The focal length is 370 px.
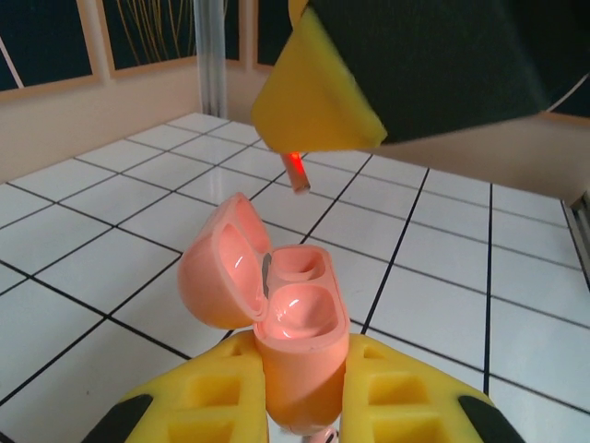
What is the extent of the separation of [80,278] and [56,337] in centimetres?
7.0

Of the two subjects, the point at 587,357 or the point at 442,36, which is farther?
the point at 587,357

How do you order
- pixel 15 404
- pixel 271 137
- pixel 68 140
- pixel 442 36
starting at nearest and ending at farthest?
1. pixel 442 36
2. pixel 271 137
3. pixel 15 404
4. pixel 68 140

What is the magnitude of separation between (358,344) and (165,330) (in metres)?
0.260

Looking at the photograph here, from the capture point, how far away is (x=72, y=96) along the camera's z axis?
1.755 feet

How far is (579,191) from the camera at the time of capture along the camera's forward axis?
598 millimetres

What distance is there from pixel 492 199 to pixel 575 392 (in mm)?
322

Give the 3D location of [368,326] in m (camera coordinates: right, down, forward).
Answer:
(0.066, 0.091, 0.322)

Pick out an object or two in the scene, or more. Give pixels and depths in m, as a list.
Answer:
- salmon-pink charging case (295,305): 0.090 m

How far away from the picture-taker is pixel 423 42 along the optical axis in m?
0.072

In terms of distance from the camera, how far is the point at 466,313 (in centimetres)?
34.3

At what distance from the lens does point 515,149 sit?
60.9cm

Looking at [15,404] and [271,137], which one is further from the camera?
[15,404]

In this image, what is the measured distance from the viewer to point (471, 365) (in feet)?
0.963

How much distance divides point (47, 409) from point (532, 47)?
0.315 metres

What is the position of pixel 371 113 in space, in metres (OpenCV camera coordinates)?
(0.017, -0.024, 0.081)

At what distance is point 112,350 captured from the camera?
0.283 meters

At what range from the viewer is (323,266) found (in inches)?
4.29
